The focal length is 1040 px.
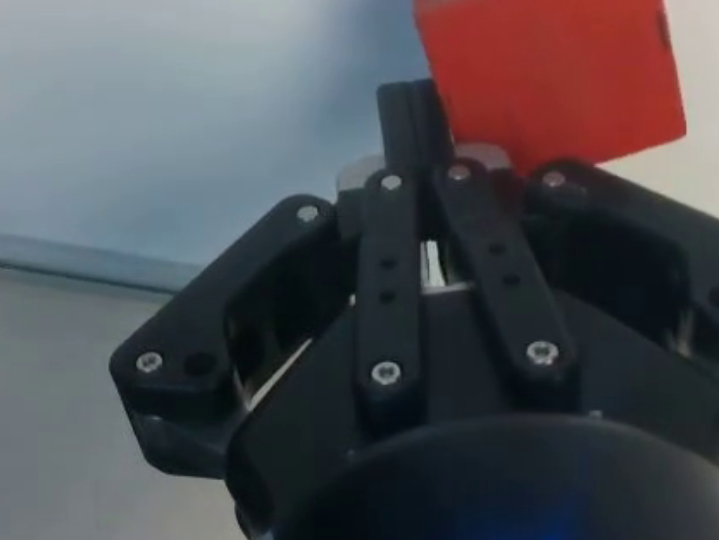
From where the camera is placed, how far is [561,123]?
221 mm

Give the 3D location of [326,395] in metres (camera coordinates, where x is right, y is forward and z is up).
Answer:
(-0.005, 0.147, -0.018)

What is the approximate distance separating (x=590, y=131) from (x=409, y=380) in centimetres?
10.1

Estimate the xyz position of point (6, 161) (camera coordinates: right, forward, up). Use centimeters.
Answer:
(-10.6, 30.8, 3.2)

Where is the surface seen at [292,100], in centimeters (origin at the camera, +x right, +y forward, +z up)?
(-1.9, 29.8, 4.8)

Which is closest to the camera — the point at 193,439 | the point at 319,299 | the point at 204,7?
the point at 193,439

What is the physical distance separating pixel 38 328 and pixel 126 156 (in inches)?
3.14

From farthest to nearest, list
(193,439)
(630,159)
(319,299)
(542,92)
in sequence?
(630,159) → (542,92) → (319,299) → (193,439)

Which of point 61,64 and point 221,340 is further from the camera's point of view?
point 61,64

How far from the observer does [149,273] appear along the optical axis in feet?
1.086

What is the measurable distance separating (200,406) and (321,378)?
0.021 meters

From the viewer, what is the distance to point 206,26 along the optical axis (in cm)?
28.5

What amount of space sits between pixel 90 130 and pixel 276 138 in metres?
0.055

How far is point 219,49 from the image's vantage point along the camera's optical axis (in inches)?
11.36

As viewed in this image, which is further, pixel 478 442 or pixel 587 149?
pixel 587 149

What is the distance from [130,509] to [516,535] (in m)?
0.318

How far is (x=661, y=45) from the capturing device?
209mm

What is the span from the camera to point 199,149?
0.306 m

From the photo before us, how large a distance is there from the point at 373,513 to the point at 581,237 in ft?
0.283

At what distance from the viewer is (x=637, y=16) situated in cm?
20.6

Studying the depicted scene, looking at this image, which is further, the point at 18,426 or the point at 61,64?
the point at 18,426

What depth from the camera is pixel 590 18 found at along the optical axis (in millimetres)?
207

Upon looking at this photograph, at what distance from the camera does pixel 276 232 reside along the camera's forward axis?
0.188 m
